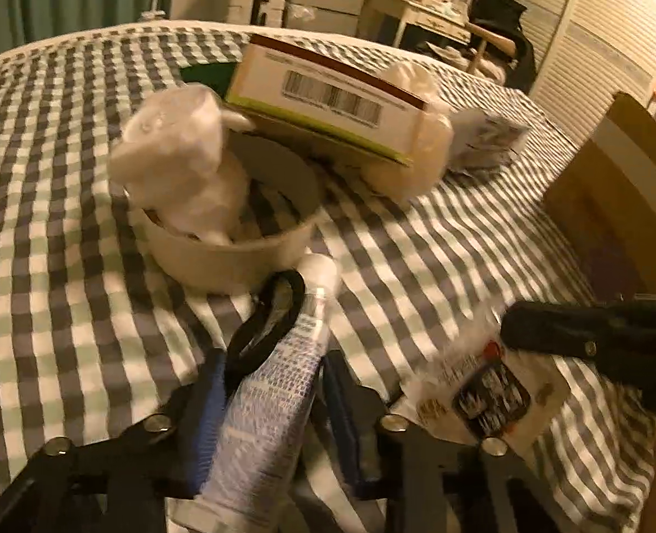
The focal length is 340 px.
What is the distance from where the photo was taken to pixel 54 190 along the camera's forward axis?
0.14 m

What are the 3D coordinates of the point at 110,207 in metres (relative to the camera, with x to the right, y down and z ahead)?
(-0.106, -0.030, 0.142)

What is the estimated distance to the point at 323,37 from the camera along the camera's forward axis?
1.262 feet

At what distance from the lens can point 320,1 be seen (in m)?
1.29

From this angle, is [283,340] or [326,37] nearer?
[283,340]

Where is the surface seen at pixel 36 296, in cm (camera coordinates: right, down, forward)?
(-12.0, 1.2, 10.4)

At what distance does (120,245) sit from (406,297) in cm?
13.7

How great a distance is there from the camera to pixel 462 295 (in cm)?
17.5

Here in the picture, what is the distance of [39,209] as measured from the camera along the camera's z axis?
12.7 cm

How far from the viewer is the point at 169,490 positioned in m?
0.06

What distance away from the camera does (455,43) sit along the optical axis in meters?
1.60

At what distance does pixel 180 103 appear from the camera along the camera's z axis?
0.337 ft

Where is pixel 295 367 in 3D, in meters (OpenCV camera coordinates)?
(-0.010, 0.032, 0.106)

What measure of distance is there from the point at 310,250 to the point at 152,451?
4.58 inches

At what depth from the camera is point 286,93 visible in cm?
10.7

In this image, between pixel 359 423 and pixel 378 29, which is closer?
pixel 359 423

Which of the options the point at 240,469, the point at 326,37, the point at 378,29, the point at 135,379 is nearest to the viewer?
the point at 240,469

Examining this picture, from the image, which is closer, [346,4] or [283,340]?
[283,340]

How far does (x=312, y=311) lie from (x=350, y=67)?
3.59 inches

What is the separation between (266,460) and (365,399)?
0.03m

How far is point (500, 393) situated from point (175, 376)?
0.384ft

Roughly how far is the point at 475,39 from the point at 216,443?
1.88 metres

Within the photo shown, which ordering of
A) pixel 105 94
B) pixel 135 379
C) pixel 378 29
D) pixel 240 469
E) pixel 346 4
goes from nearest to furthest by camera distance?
pixel 240 469
pixel 135 379
pixel 105 94
pixel 346 4
pixel 378 29
